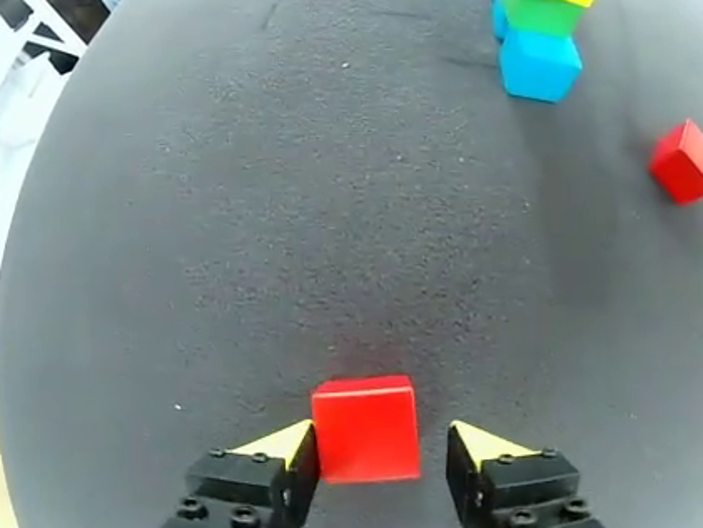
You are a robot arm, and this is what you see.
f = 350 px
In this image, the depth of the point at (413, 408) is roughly 3.8 inches.
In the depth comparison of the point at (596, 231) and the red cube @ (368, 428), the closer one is the red cube @ (368, 428).
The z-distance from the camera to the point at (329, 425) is 3.8 inches.
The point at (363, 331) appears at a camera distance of 5.2 inches.
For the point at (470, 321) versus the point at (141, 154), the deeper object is the point at (141, 154).
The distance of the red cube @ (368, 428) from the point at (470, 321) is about 2.3 inches.
